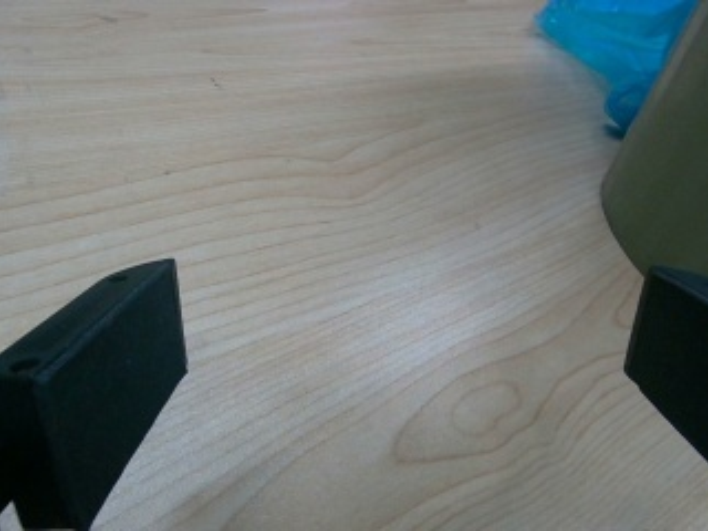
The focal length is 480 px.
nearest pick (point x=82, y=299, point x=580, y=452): Point x=82, y=299.
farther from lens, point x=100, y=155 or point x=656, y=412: Point x=100, y=155.
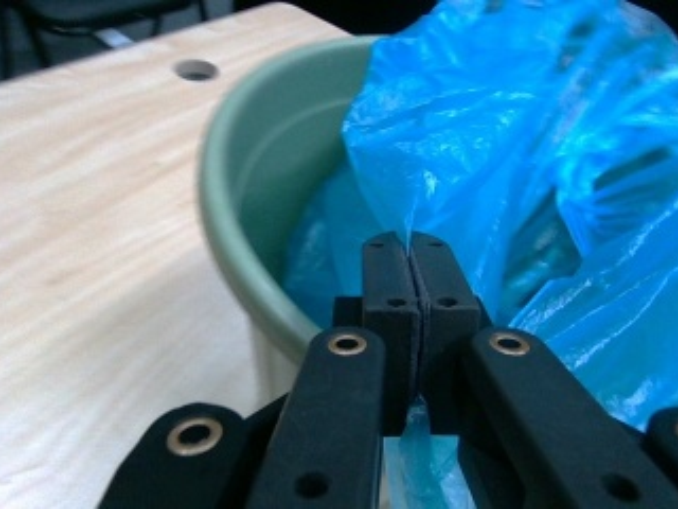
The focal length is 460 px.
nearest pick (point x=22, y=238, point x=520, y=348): Point x=520, y=348.
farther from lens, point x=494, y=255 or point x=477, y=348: Point x=494, y=255.
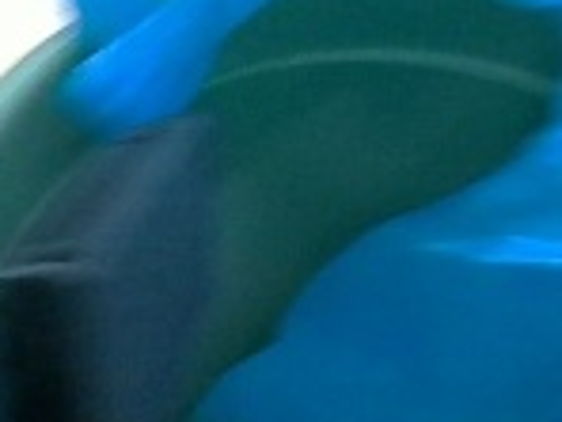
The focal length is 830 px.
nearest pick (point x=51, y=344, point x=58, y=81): Point x=51, y=344.
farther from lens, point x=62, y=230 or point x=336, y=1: Point x=336, y=1.
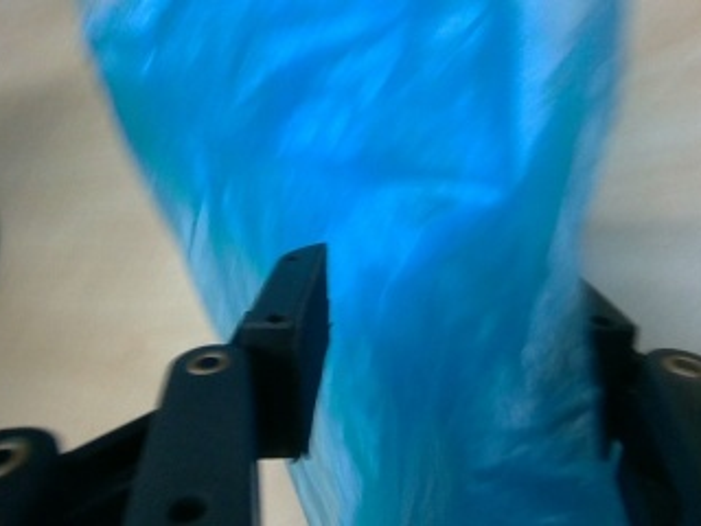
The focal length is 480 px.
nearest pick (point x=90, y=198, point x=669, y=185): Point x=669, y=185.
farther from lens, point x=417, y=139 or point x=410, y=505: Point x=417, y=139.
